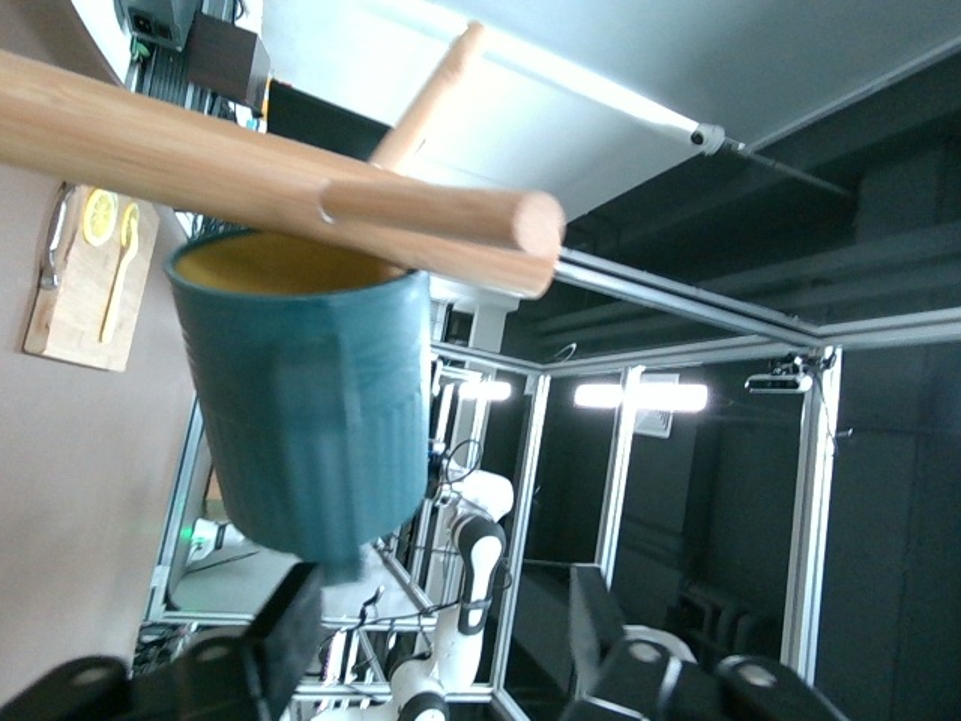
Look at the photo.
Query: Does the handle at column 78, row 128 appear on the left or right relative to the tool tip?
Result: I'd say left.
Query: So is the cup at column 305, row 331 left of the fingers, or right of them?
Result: My answer: left.
